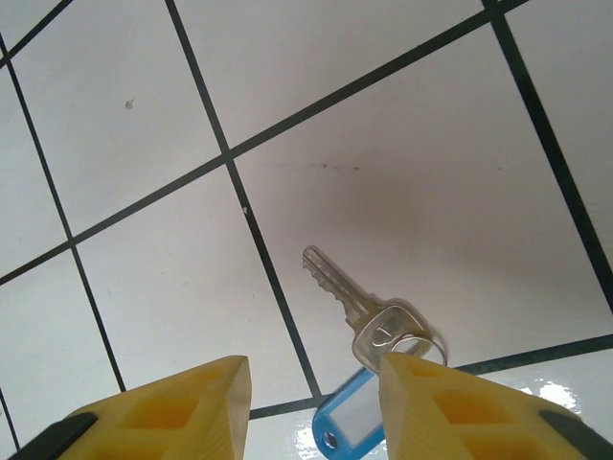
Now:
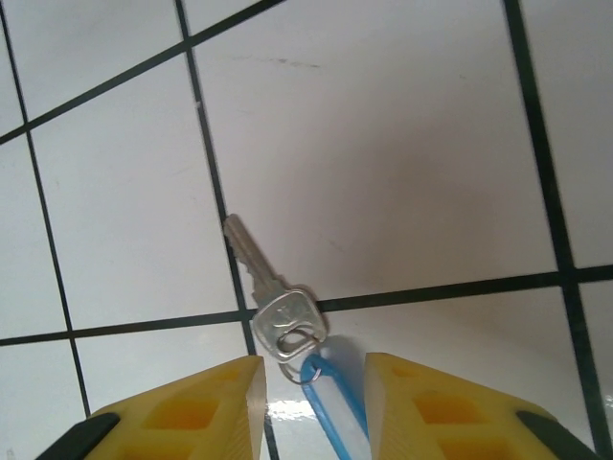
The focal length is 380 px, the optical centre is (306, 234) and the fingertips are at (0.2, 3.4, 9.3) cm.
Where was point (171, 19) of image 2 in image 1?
[209, 136]
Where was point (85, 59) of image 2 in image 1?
[124, 177]
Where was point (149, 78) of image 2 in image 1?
[192, 189]
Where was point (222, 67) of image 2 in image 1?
[265, 175]
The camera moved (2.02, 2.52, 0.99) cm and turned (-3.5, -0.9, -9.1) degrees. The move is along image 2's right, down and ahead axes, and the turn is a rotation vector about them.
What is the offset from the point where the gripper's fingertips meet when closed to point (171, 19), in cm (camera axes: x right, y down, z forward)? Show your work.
Same point in image 1: (209, 136)
Lens distortion: small
Corrected for the turn = (209, 136) rotated by (3.5, 0.9, 9.1) degrees = (232, 97)
Parallax in y = 97 - 19 = 78 px
Pixels from centre = 97 - 234 = -137 px
Depth = (focal length * move down - pixels from centre * move ahead) / parallax = (380 * 2.52 - (-137) * 0.99) / 78 = (957.6 - (-135.63)) / 78 = 1093.23 / 78 = 14.0 cm
Right of the camera = (x - centre x) * depth / focal length = (171 - 306) * 14.0 / 380 = -5.0 cm
Down from the camera = (y - centre y) * depth / focal length = (19 - 234) * 14.0 / 380 = -7.9 cm
Offset = (right, down, depth) - fingertips = (-5.0, -7.9, 14.0) - (0.2, 3.4, 9.3) = (-5.2, -11.3, 4.7) cm
Would the fingertips close on that exact spot? no
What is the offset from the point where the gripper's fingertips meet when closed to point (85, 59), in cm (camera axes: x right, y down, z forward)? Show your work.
Same point in image 1: (124, 177)
Lens distortion: small
Corrected for the turn = (124, 177) rotated by (3.5, 0.9, 9.1) degrees = (142, 126)
Parallax in y = 126 - 59 = 67 px
Pixels from centre = 126 - 234 = -108 px
Depth = (focal length * move down - pixels from centre * move ahead) / parallax = (380 * 2.52 - (-108) * 0.99) / 67 = (957.6 - (-106.92)) / 67 = 1064.52 / 67 = 15.9 cm
Right of the camera = (x - centre x) * depth / focal length = (85 - 306) * 15.9 / 380 = -9.2 cm
Down from the camera = (y - centre y) * depth / focal length = (59 - 234) * 15.9 / 380 = -7.3 cm
Offset = (right, down, depth) - fingertips = (-9.2, -7.3, 15.9) - (0.2, 3.4, 9.3) = (-9.4, -10.7, 6.6) cm
Would the fingertips close on that exact spot? no
